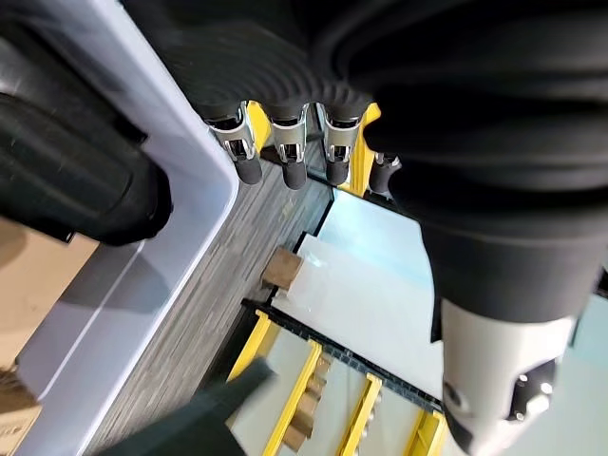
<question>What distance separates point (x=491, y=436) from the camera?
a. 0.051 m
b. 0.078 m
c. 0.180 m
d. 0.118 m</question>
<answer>b</answer>
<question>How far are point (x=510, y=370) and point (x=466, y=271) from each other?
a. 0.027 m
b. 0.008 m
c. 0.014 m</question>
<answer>a</answer>
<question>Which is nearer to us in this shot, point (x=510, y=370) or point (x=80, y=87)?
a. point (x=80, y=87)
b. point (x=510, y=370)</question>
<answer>b</answer>
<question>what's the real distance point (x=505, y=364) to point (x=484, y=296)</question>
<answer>0.018 m</answer>
